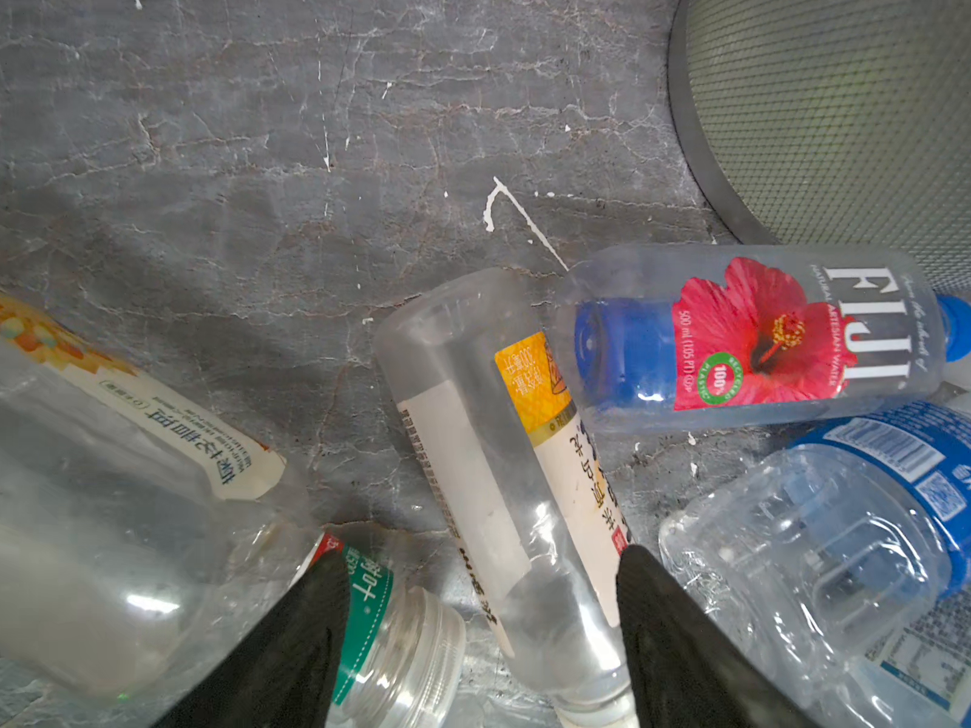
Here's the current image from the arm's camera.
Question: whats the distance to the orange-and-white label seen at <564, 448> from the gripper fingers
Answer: I'd put it at 4.7cm.

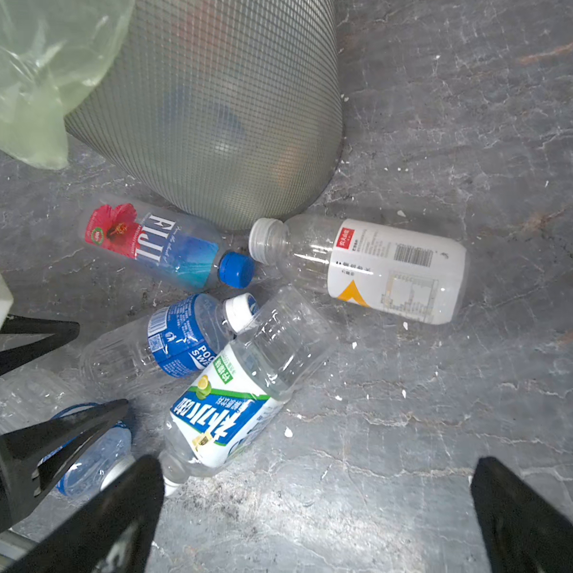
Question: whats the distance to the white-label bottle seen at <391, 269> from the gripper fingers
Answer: I'd put it at 17.1cm.

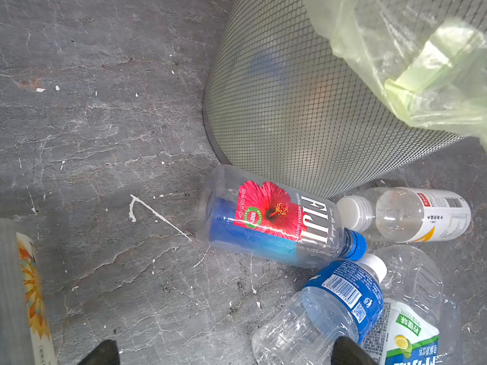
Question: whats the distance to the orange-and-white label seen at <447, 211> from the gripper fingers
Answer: I'd put it at 34.6cm.

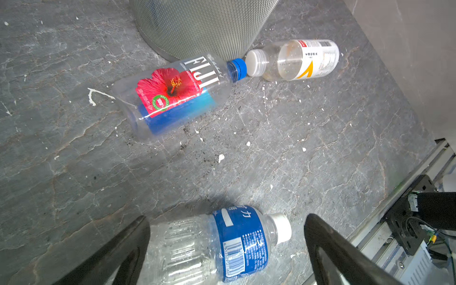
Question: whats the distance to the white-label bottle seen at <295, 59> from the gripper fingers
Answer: I'd put it at 27.7cm.

